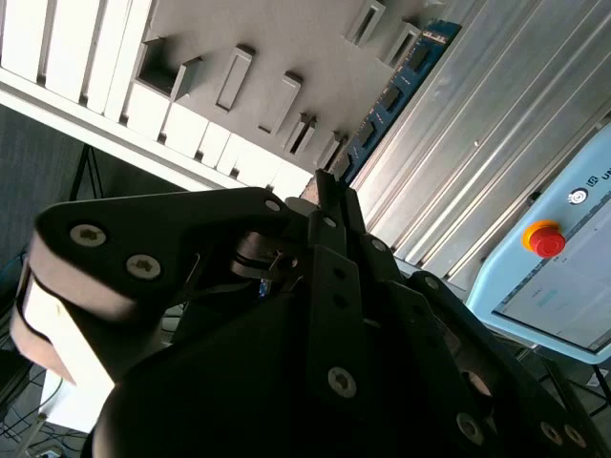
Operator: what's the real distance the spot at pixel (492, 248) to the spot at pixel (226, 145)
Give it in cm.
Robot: That's roughly 31.3 centimeters.
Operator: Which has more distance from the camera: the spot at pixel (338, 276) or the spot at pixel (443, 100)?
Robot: The spot at pixel (443, 100) is the farther one.
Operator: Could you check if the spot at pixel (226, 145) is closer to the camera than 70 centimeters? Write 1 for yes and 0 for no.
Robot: 1
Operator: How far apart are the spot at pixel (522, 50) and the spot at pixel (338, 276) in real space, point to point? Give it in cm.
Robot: Around 33.2 centimeters, point to point.
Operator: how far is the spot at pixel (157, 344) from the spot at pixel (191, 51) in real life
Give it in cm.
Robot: About 31.6 centimeters, straight-line.
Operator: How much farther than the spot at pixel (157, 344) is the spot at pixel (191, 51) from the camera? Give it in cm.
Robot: Something like 25.3 centimeters.
